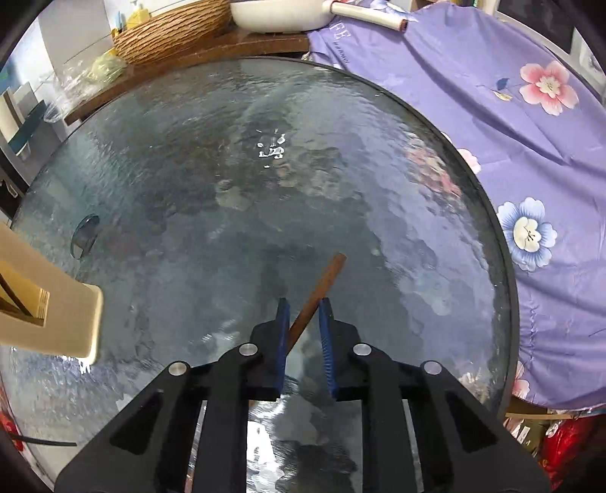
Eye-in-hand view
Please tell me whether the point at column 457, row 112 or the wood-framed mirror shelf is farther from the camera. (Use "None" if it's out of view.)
None

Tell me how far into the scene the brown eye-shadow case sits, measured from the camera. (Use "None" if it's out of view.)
None

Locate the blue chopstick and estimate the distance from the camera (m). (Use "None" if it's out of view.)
None

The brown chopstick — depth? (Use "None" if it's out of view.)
The brown chopstick sits about 0.132 metres away.

